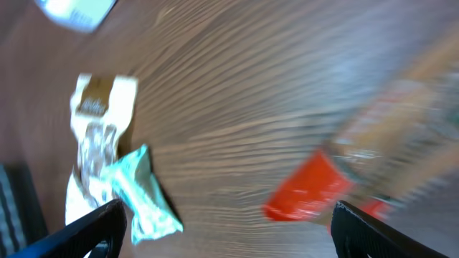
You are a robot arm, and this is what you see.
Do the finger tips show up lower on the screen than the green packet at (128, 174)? Yes.
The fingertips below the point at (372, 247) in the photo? No.
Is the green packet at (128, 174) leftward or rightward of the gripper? The answer is left.
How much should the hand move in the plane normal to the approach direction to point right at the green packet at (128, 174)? Go 0.133 meters to the left and 0.112 meters down.
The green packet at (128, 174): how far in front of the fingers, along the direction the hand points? Estimated 0.180 meters.
